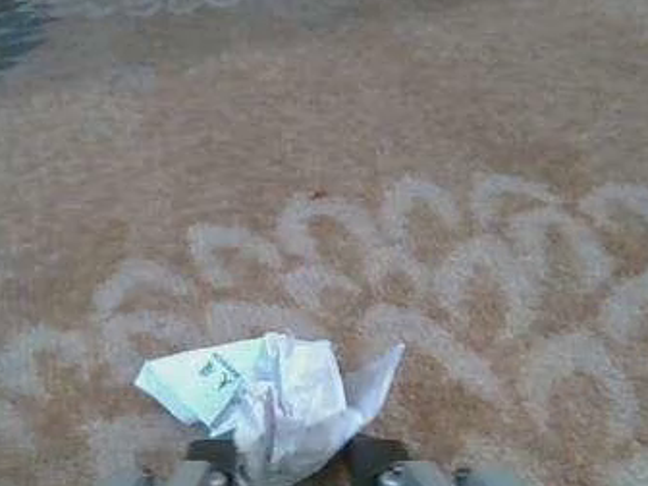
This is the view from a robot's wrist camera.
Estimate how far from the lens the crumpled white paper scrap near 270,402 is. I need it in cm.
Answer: roughly 22.2 cm
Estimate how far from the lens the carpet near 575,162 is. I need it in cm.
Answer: roughly 36.6 cm
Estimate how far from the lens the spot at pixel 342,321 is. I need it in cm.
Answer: roughly 27.9 cm
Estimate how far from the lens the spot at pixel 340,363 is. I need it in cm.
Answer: roughly 26.0 cm
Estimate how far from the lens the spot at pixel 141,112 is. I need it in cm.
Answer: roughly 43.6 cm
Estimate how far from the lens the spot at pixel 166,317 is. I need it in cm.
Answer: roughly 28.4 cm
